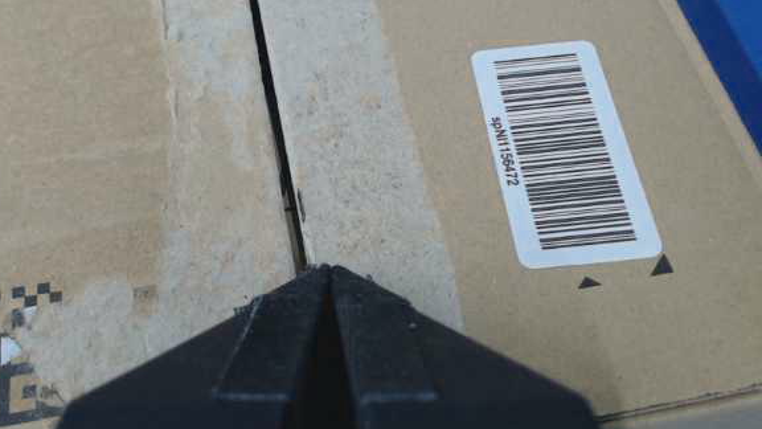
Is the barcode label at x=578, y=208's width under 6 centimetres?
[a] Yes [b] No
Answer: [a] Yes
